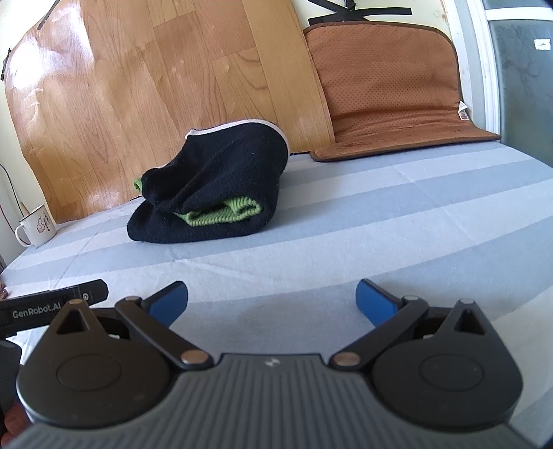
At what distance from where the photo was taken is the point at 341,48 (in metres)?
0.357

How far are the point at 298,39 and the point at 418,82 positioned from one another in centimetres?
23.0

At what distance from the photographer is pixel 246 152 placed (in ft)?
0.914

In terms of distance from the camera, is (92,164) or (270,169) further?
(92,164)

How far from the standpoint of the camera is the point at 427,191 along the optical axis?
21.2 centimetres

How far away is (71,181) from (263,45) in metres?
0.522

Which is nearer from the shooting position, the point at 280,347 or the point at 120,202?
the point at 280,347

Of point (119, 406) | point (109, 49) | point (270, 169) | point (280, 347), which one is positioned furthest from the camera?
point (109, 49)

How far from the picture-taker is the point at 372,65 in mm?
364

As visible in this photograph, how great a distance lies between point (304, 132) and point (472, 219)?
317 millimetres

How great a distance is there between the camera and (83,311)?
65 millimetres

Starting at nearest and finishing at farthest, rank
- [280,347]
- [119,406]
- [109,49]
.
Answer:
[119,406]
[280,347]
[109,49]

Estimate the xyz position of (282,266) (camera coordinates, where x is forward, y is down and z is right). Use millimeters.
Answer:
(178, 30, 7)

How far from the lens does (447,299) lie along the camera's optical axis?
0.113 meters

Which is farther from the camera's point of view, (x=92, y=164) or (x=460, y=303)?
(x=92, y=164)

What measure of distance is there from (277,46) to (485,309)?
1.454 ft

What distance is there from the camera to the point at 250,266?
0.187 meters

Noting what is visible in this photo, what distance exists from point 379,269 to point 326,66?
0.376 metres

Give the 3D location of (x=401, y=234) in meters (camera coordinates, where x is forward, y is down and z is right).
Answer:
(0.171, 0.008, 0.094)

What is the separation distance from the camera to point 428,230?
6.52 inches

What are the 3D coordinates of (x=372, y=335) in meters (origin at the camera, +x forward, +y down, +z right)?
(0.064, 0.032, 0.028)

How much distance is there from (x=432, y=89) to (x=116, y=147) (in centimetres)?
64.4

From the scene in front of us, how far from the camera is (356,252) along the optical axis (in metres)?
0.170
